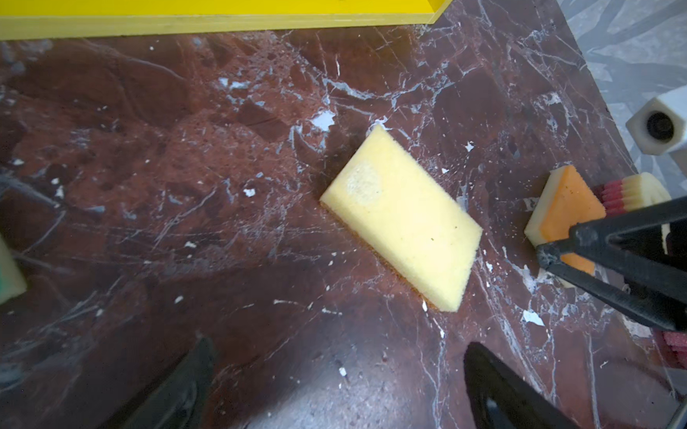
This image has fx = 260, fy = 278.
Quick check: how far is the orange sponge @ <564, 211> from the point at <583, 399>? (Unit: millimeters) 161 mm
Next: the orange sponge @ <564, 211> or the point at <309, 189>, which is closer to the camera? The closer one is the point at <309, 189>.
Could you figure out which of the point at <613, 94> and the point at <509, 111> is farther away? The point at <613, 94>, I'd say.
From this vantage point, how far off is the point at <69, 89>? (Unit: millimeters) It's 132 mm away.
